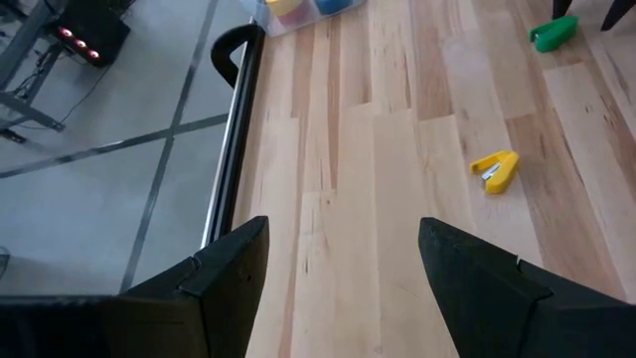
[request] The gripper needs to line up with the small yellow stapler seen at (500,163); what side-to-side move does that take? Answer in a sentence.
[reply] The left/right displacement of the small yellow stapler seen at (500,163) relative to the tool tip is 15.3 centimeters right.
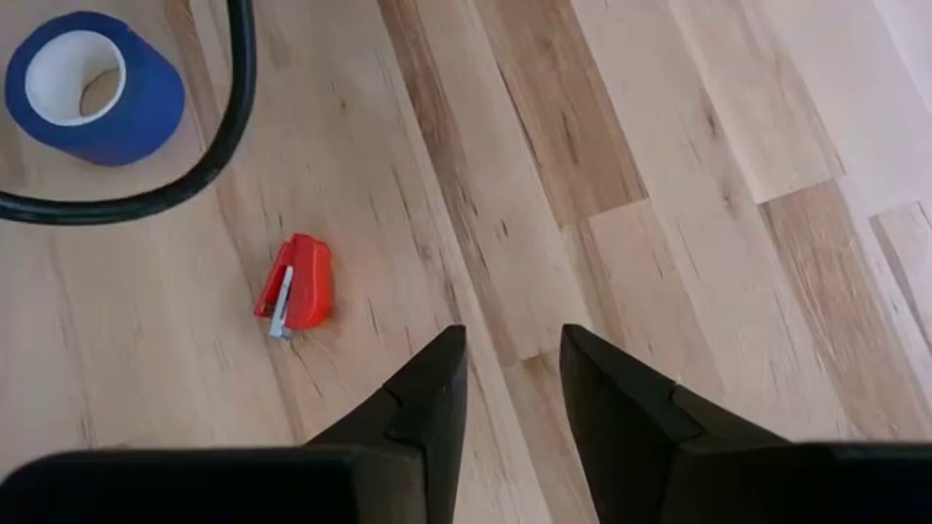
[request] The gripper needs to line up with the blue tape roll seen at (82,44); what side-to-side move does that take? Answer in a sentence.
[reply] The left/right displacement of the blue tape roll seen at (82,44) relative to the tool tip is 18.5 centimeters left.
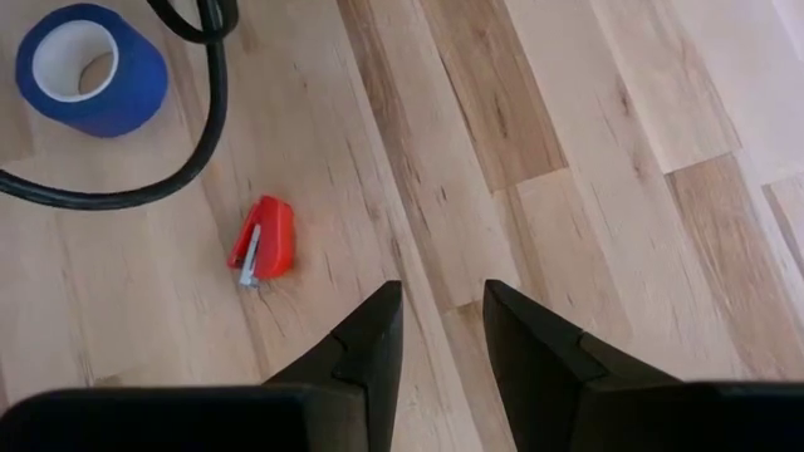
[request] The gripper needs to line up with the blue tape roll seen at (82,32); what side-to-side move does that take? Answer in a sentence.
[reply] The left/right displacement of the blue tape roll seen at (82,32) relative to the tool tip is 18.0 centimeters left.
